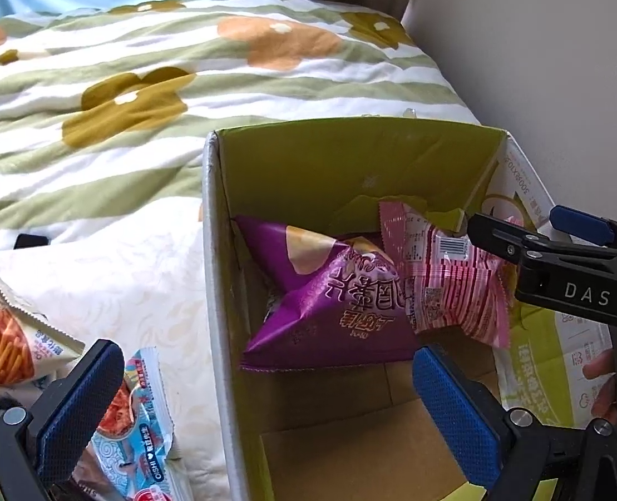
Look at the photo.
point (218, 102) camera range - 24.5 in
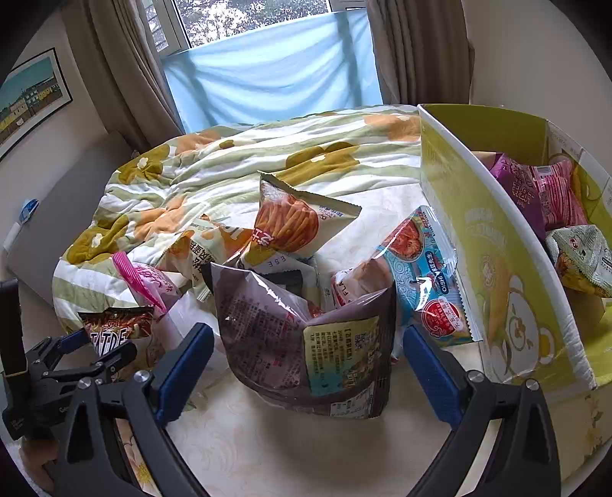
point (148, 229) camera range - 28.8 in
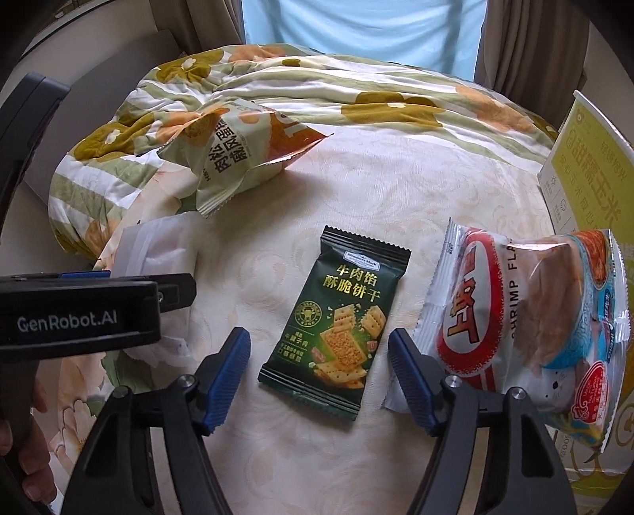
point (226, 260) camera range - 5.9 in
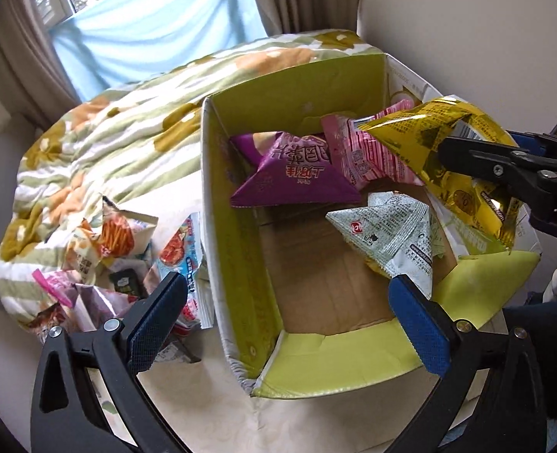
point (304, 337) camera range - 9.0 in
